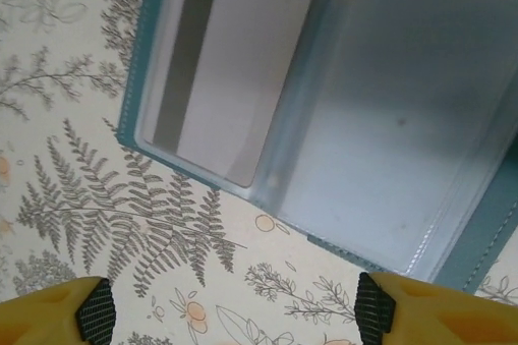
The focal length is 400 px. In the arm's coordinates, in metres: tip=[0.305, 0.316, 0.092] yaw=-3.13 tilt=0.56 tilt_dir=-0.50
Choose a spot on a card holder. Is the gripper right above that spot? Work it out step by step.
Card holder: pixel (380, 111)
Where the gripper would land: (315, 208)
Error right in the picture ≈ 0.021 m
Error up in the picture ≈ 0.038 m
Picture right, in the arm's axes = (cos(yaw), sin(yaw)) = (cos(-3.13), sin(-3.13)) = (-1.000, -0.012)
Picture up, in the arm's axes = (-sin(yaw), cos(yaw)) = (0.012, -1.000)
Move = error right × picture right + error up × picture up = 0.021 × (-1.000, -0.012) + 0.038 × (0.012, -1.000) = (-0.021, -0.038) m
Goal = tip + move = (0.305, 0.316) + (-0.021, -0.038) = (0.284, 0.278) m
Distance to move = √((-0.021)² + (-0.038)²) = 0.043 m
Lined up (within 0.02 m)? 0.043 ≥ 0.02, so no
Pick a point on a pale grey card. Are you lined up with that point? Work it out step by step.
Pale grey card: pixel (237, 70)
Where the gripper would land: (315, 208)
Error right in the picture ≈ -0.030 m
Error up in the picture ≈ 0.051 m
Picture right, in the arm's axes = (cos(yaw), sin(yaw)) = (cos(-3.13), sin(-3.13)) = (-1.000, -0.012)
Picture up, in the arm's axes = (-sin(yaw), cos(yaw)) = (0.012, -1.000)
Move = error right × picture right + error up × picture up = -0.030 × (-1.000, -0.012) + 0.051 × (0.012, -1.000) = (0.031, -0.051) m
Goal = tip + move = (0.305, 0.316) + (0.031, -0.051) = (0.336, 0.265) m
Distance to move = √(0.031² + (-0.051)²) = 0.060 m
Lined up (within 0.02 m)? 0.060 ≥ 0.02, so no
